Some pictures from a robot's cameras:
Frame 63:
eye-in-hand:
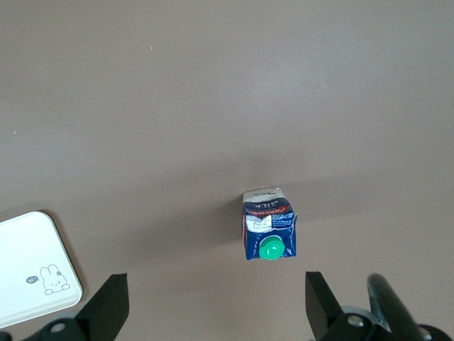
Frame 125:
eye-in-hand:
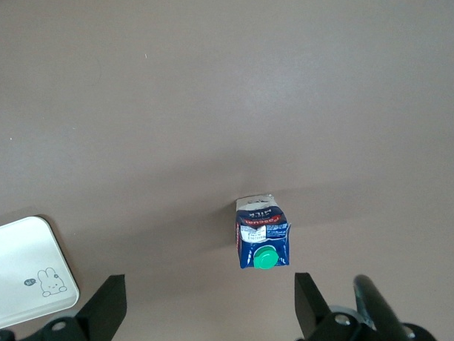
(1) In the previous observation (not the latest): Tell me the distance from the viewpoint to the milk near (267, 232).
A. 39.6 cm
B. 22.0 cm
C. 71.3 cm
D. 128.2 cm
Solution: A.
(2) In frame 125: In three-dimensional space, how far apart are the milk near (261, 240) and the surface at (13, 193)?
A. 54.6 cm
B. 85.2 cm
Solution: A.
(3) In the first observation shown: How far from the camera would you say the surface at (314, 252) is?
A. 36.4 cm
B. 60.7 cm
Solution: B.
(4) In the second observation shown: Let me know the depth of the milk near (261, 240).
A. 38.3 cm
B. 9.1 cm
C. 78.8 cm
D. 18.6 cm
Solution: A.
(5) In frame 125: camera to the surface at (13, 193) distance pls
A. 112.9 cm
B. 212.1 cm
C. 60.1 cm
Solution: C.
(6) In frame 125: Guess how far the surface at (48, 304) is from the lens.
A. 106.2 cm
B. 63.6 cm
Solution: B.
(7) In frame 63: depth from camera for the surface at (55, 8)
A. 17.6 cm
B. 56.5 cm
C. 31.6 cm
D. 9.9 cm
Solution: B.
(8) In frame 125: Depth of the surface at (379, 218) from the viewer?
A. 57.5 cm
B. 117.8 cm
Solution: A.
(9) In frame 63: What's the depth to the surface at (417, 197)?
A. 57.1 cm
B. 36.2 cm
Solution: A.
